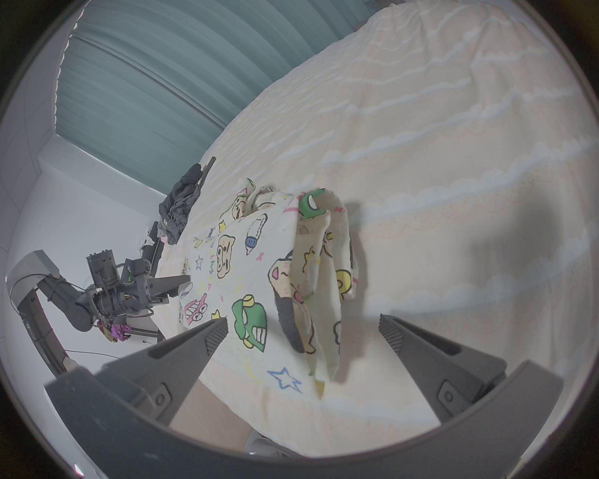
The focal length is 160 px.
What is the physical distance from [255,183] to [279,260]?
0.783ft

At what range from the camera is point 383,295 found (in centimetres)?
10.3

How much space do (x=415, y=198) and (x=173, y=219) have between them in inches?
31.89

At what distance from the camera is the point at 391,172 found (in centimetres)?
12.9

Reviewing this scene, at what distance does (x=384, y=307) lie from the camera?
0.099 metres

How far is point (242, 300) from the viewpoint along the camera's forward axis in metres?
0.122

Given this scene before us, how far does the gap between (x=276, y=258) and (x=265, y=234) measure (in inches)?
1.14

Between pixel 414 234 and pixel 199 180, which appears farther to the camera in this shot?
pixel 199 180

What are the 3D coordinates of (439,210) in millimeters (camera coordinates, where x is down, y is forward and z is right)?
(-21, 95, 103)

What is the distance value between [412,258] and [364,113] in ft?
0.638

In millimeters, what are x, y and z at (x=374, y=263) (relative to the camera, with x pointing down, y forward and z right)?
(18, 115, 57)

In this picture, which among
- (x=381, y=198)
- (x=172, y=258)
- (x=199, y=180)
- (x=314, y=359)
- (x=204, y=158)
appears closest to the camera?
(x=314, y=359)

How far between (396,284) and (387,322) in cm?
3.3

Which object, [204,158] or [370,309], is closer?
[370,309]

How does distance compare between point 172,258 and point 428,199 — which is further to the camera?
point 172,258

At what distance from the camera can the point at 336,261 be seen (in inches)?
4.45

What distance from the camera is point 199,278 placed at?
21.0cm

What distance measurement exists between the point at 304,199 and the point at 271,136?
333 mm

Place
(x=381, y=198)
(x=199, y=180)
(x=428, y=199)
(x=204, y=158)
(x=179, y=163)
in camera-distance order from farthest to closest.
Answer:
(x=179, y=163) → (x=204, y=158) → (x=199, y=180) → (x=381, y=198) → (x=428, y=199)

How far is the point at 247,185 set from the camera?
0.700 feet

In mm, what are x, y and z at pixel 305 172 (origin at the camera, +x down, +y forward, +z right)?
(-89, 206, 8)

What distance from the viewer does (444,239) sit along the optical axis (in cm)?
8.7

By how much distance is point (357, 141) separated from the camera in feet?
0.539
